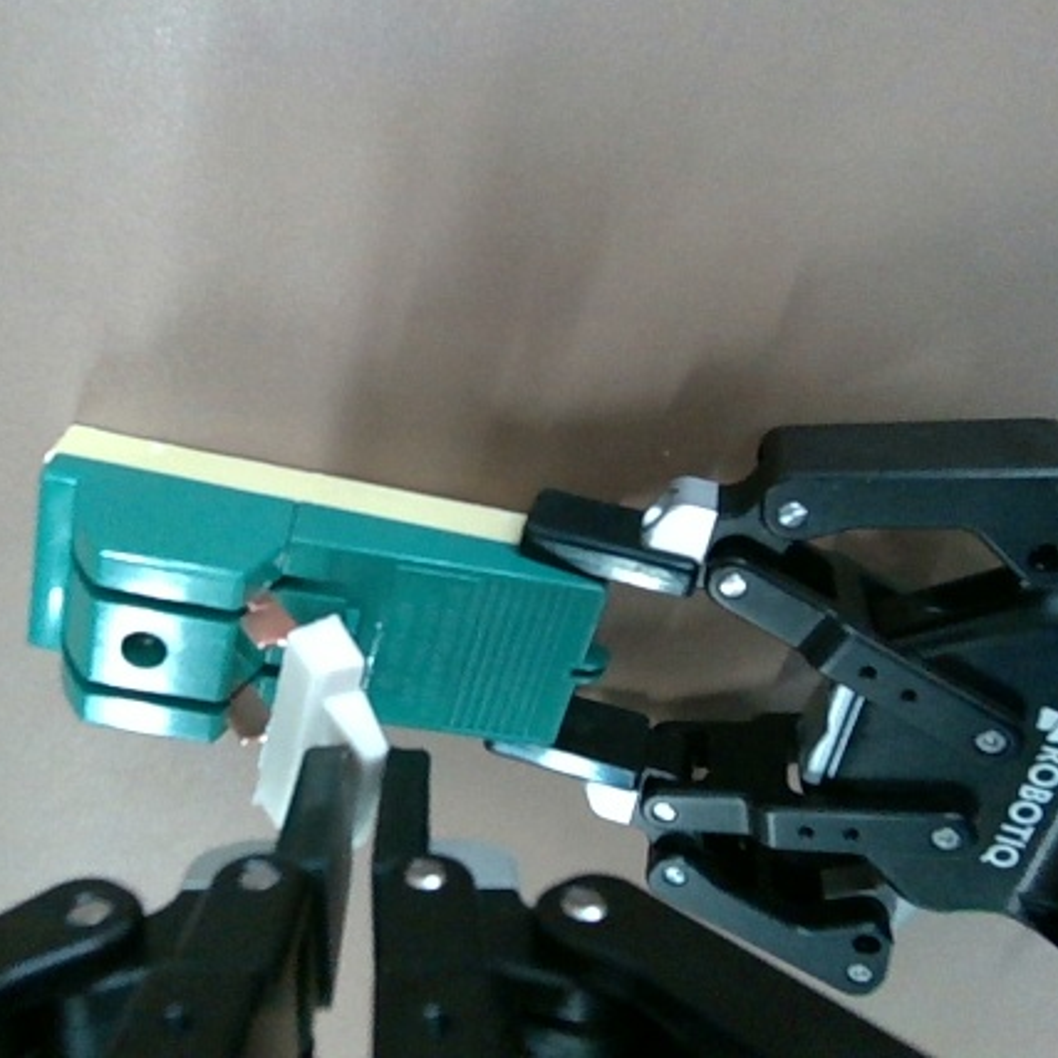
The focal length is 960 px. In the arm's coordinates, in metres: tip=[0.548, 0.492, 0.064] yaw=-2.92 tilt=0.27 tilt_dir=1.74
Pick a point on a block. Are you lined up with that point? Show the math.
Block: pixel (375, 613)
Spot straight below the gripper: (376, 679)
Gap right in the picture: about -0.001 m
Gap up in the picture: about 0.016 m
Picture right, in the arm's axes = (cos(yaw), sin(yaw)) = (cos(-2.92), sin(-2.92)) = (-0.976, -0.220)
Picture up, in the arm's axes = (-sin(yaw), cos(yaw)) = (0.220, -0.976)
Move = gap right * picture right + gap up * picture up = -0.001 * (-0.976, -0.220) + 0.016 * (0.220, -0.976) = (0.004, -0.015) m
Target = tip + move = (0.548, 0.492) + (0.004, -0.015) = (0.552, 0.477) m
Distance to move = sqrt(0.004^2 + (-0.015)^2) = 0.016 m
Lined up (within 0.02 m)? 0.016 < 0.02, so yes
